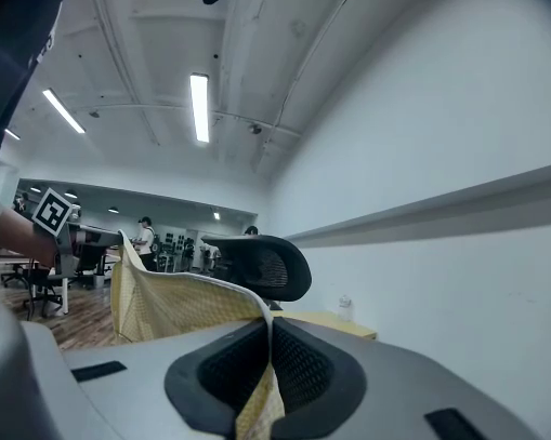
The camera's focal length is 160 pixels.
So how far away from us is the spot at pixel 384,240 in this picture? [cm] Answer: 92.4 cm
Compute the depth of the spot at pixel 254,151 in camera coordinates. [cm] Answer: 339.5 cm
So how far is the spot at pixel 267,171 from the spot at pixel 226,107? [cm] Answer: 179.4 cm
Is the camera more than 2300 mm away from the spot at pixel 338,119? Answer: Nope
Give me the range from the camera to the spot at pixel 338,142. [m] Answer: 1.428 m
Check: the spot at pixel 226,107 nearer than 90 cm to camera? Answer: Nope
